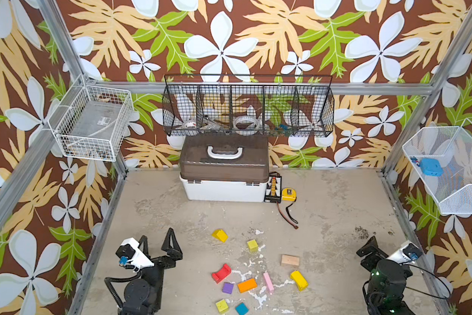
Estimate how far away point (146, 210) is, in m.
1.092
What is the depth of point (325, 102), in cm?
97.0
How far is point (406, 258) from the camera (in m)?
0.700
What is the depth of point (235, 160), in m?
0.966
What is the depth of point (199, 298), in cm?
86.6
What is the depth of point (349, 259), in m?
0.962
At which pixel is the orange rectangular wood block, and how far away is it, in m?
(245, 286), 0.896 m
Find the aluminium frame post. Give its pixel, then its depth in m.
(445, 76), 0.905 m
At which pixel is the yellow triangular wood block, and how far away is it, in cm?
(219, 233), 100.4 cm
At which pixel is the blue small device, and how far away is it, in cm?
(432, 166), 87.7 cm
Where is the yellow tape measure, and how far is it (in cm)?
(290, 194), 111.0 cm
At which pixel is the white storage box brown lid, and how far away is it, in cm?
(215, 166), 95.5 cm
